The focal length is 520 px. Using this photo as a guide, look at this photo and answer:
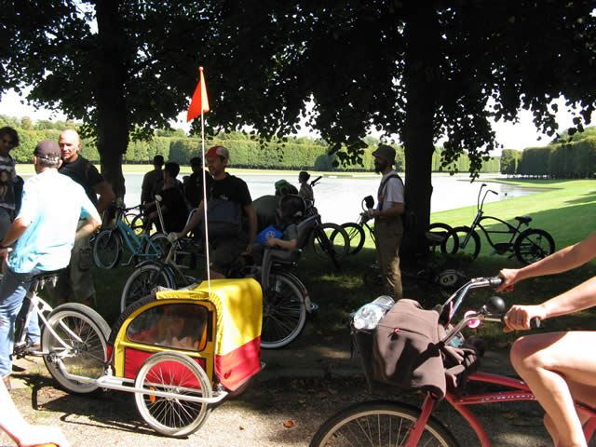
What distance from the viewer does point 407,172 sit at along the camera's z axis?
25.8 feet

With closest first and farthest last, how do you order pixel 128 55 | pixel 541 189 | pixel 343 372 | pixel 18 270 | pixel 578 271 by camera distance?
1. pixel 18 270
2. pixel 343 372
3. pixel 578 271
4. pixel 128 55
5. pixel 541 189

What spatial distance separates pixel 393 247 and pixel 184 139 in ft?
227

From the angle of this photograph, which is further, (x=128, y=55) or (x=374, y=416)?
(x=128, y=55)

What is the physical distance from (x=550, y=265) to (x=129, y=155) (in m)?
76.0

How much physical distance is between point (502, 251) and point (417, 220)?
2901mm

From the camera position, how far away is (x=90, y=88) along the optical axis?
1150cm

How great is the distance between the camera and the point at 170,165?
905 cm

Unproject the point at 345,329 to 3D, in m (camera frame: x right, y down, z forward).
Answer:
(0.50, 1.13, 5.55)

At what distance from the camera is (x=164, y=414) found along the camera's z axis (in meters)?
3.74

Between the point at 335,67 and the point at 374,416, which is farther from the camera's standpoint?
the point at 335,67

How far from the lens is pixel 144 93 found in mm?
13508

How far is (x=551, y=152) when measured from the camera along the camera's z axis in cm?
7694

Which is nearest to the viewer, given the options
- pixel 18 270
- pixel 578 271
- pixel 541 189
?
pixel 18 270

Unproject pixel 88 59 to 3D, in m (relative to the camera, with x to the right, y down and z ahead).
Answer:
(-4.68, -3.66, 11.60)

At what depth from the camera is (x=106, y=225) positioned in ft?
35.0

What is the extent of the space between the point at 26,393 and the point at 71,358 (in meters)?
0.40

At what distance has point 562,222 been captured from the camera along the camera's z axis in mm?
18984

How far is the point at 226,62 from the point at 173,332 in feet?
21.4

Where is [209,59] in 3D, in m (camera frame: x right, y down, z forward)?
(-1.72, -3.18, 10.06)

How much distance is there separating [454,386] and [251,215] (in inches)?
124

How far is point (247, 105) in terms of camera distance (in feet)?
32.9

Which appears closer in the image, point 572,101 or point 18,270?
point 18,270
